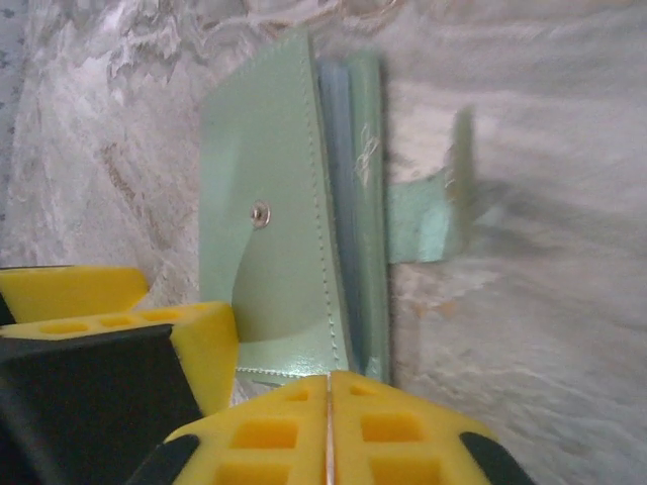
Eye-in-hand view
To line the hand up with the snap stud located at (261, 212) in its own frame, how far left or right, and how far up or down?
20 millimeters to the left, 29 millimeters up.
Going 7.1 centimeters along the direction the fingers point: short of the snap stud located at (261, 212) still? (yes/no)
No.
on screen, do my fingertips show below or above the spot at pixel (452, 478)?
Above.
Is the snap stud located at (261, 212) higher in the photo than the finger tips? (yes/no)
Yes.
